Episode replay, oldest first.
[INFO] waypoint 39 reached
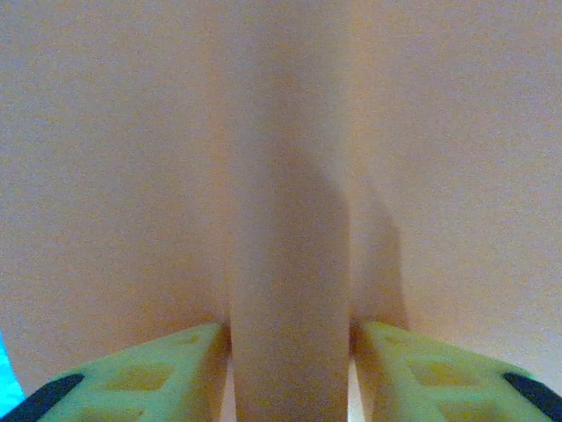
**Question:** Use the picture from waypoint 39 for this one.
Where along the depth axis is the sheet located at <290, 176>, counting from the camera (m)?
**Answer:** 0.070

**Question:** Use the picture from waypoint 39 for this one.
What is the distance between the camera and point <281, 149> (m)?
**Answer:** 0.069

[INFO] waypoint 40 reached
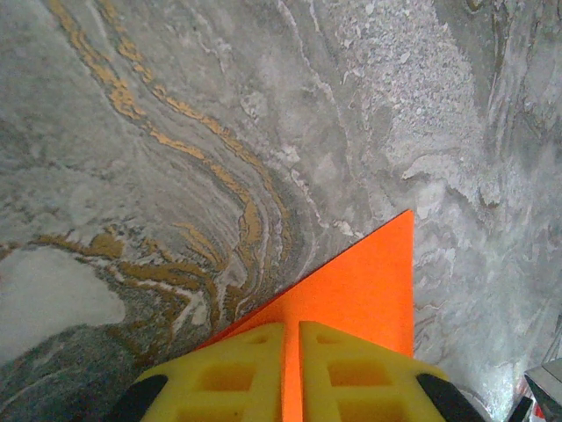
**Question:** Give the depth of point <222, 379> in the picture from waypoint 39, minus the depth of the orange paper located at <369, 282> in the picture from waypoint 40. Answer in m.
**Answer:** -0.035

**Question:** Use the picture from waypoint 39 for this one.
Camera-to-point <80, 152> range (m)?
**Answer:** 0.080

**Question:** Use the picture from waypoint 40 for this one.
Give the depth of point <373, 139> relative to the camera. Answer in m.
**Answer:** 0.107

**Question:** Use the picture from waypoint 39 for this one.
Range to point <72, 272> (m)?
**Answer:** 0.088

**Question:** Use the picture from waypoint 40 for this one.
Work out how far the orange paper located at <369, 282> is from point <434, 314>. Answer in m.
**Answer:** 0.071

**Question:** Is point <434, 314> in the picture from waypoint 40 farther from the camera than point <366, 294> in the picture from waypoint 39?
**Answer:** yes

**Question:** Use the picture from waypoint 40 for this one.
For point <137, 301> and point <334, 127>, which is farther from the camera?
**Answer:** point <334, 127>

